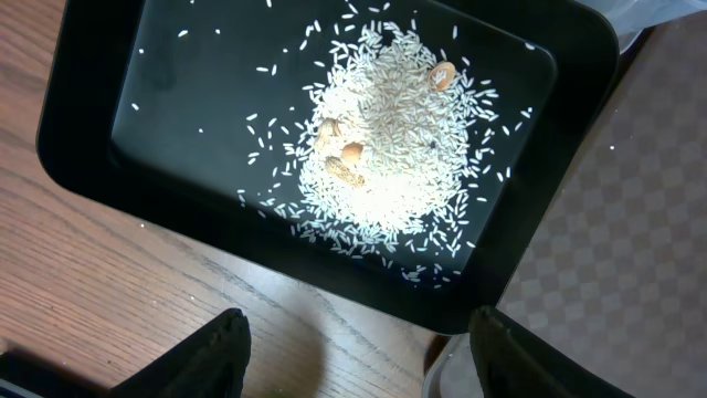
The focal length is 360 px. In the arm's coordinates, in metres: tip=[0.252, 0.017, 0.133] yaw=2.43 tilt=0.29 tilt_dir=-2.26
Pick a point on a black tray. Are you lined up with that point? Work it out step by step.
Black tray: at (96, 161)
Spot straight below the gripper: (356, 216)
Gap right in the image ~ -0.165 m
Gap up in the image ~ 0.033 m
Image right, in the arm's axes = (cos(yaw), sin(yaw)) = (cos(2.43), sin(2.43)) = (-0.757, 0.653)
Image up, in the arm's axes = (-sin(yaw), cos(yaw)) = (-0.653, -0.757)
Move = gap right * image right + gap up * image up = -0.165 * (-0.757, 0.653) + 0.033 * (-0.653, -0.757) = (0.103, -0.133) m
New position = tip + move = (0.252, 0.017) + (0.103, -0.133) = (0.355, -0.116) m
Length of the move = sqrt(0.103**2 + (-0.133)**2) = 0.168 m
Lined up (within 0.02 m)? 0.168 >= 0.02, so no
